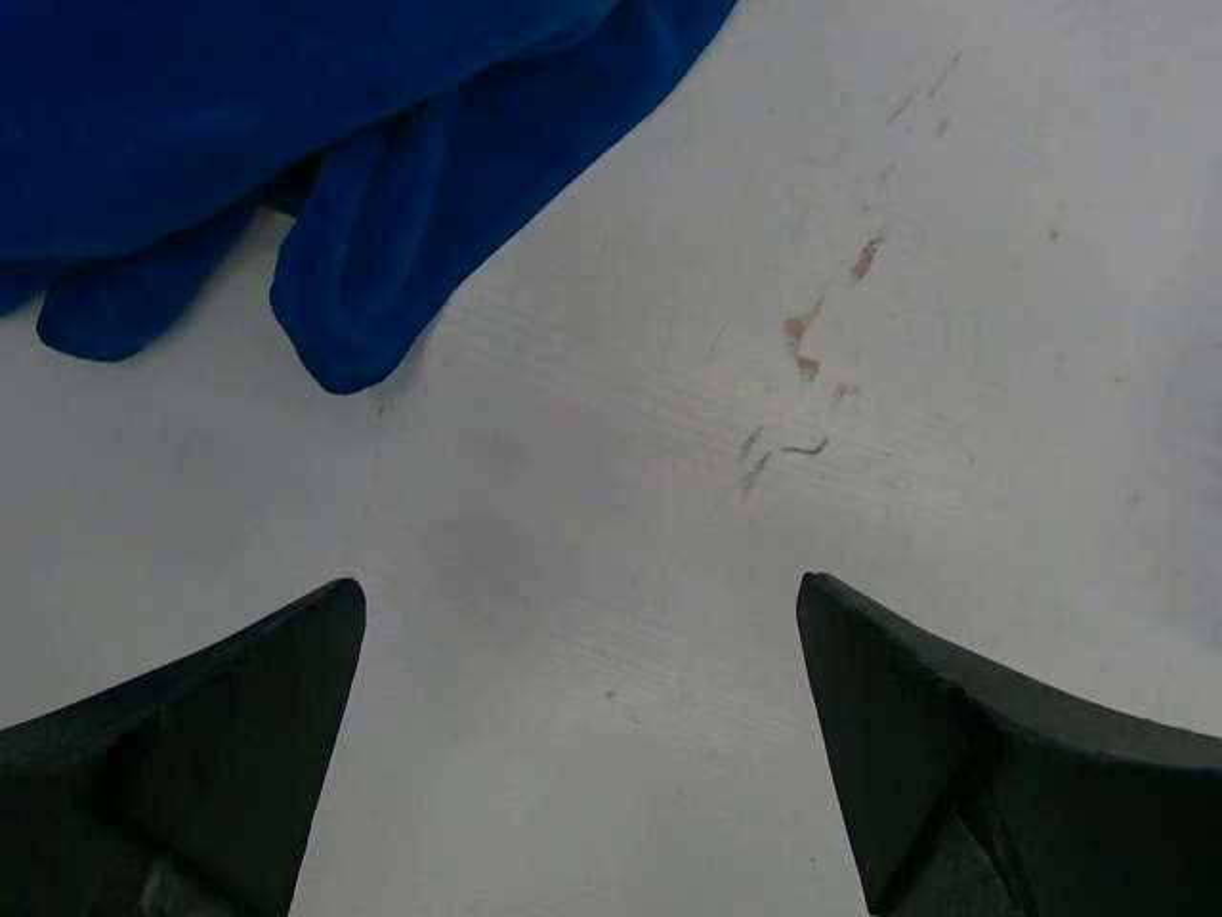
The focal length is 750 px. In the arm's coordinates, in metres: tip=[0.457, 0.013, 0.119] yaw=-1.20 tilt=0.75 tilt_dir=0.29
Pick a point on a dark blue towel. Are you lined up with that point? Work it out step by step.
Dark blue towel: at (289, 134)
Going straight down, the gripper lands at: (570, 508)
Offset right in the image ~ -0.072 m
Offset up in the image ~ 0.102 m
Image right, in the arm's axes = (cos(yaw), sin(yaw)) = (cos(-1.20), sin(-1.20)) = (0.362, -0.932)
Image up, in the arm's axes = (-sin(yaw), cos(yaw)) = (0.932, 0.362)
Move = offset right * image right + offset up * image up = -0.072 * (0.362, -0.932) + 0.102 * (0.932, 0.362) = (0.069, 0.104) m
New position = tip + move = (0.457, 0.013) + (0.069, 0.104) = (0.526, 0.117) m
Length of the move = sqrt(0.069**2 + 0.104**2) = 0.125 m
Lined up (within 0.02 m)? 0.125 >= 0.02, so no
